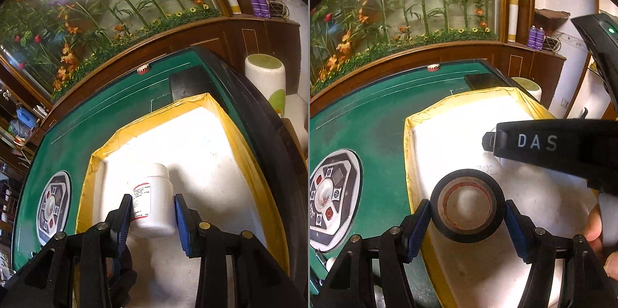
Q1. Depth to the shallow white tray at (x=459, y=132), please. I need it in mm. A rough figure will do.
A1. 205

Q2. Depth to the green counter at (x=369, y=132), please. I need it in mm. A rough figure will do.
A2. 234

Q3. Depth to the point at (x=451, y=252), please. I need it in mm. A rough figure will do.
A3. 116

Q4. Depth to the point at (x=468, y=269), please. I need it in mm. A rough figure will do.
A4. 105

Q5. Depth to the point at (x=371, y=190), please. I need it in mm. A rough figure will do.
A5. 162

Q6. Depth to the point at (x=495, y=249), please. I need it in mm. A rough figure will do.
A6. 117

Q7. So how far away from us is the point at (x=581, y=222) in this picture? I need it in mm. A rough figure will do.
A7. 116

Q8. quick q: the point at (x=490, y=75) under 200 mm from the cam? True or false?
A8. False

